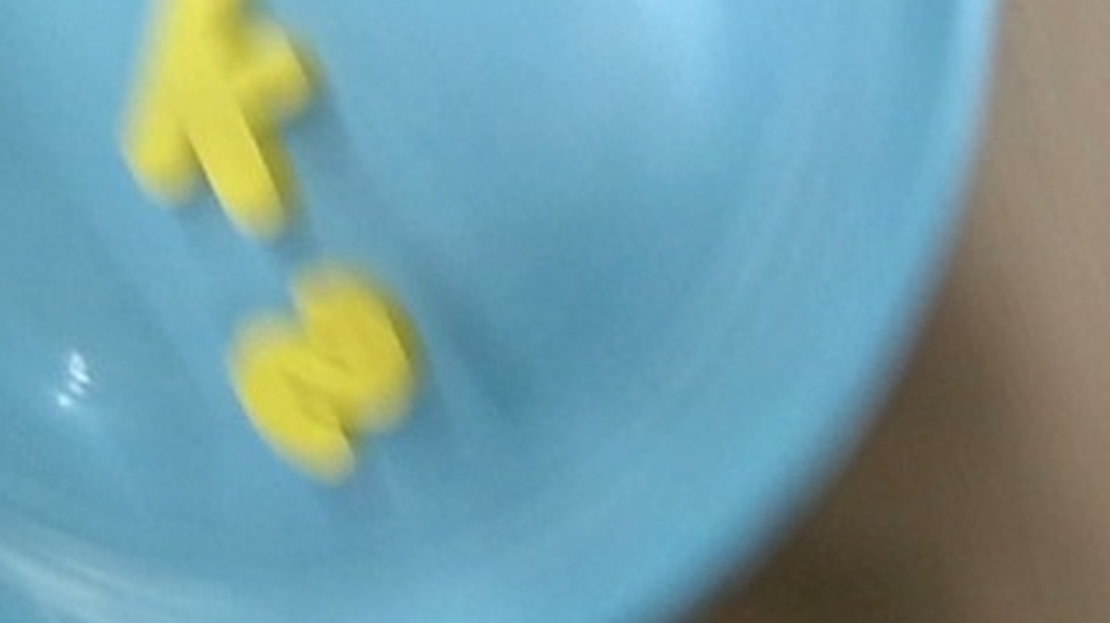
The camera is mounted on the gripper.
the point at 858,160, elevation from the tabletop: 0.016 m
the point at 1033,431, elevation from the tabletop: 0.000 m
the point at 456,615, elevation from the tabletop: 0.019 m
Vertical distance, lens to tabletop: 0.181 m
